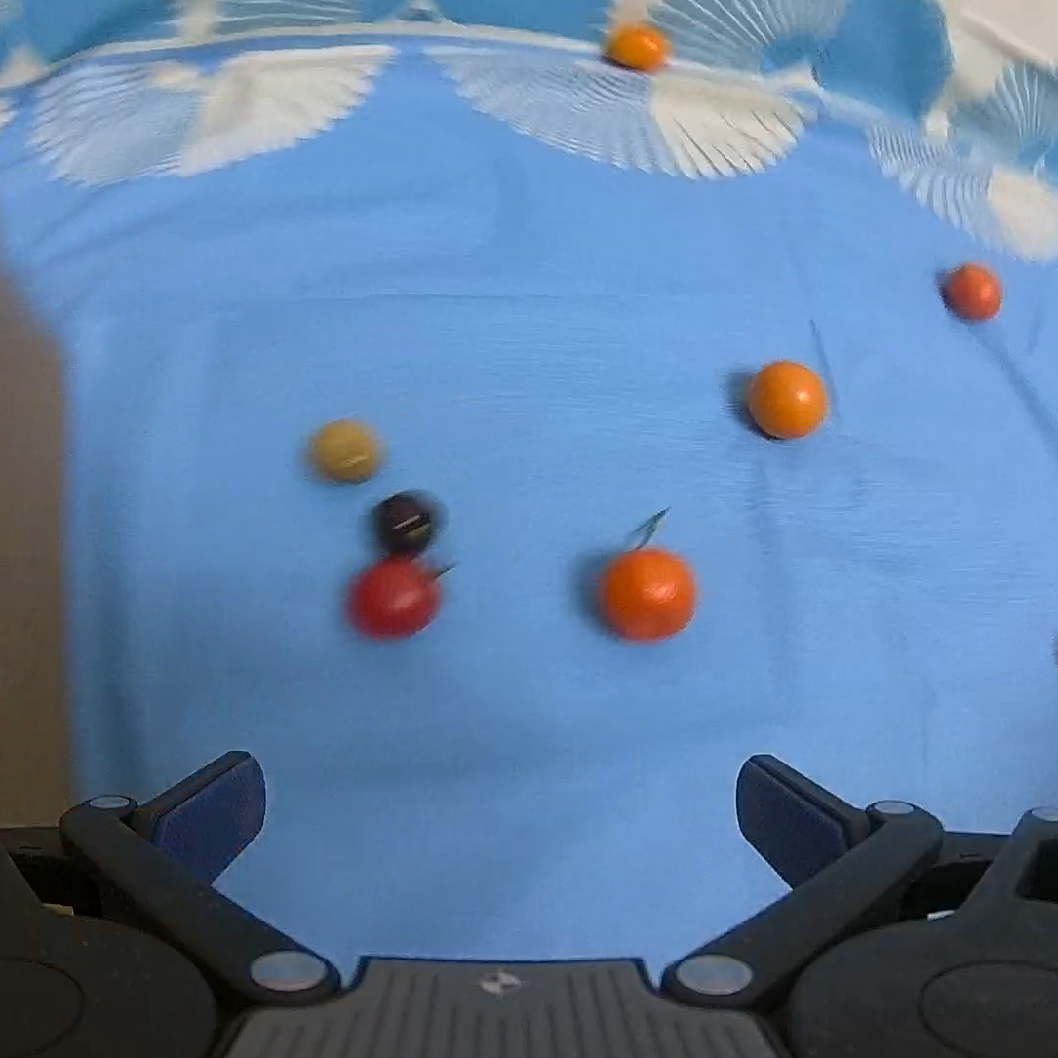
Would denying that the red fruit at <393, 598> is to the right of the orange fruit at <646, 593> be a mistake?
No

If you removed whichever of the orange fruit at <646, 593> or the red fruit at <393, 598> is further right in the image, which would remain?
The red fruit

